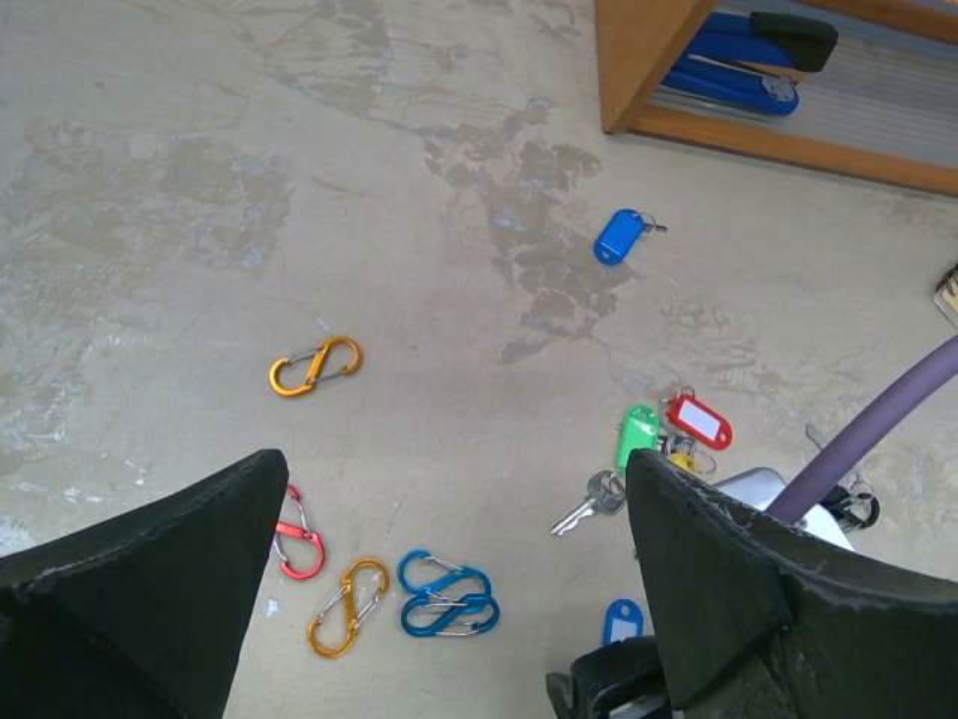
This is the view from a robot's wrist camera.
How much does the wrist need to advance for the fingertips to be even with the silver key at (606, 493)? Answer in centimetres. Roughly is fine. 9 cm along the approach axis.
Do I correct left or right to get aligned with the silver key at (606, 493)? The answer is right.
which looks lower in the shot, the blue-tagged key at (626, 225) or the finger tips The finger tips are lower in the shot.
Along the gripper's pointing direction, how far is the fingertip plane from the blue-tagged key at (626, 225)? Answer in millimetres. Around 257 mm to go.
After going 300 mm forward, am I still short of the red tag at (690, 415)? no
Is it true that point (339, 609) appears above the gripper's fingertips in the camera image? No.
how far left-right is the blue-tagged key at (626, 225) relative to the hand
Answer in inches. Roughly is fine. Something like 4 in right.
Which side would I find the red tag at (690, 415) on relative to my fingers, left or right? From what I can see, right.
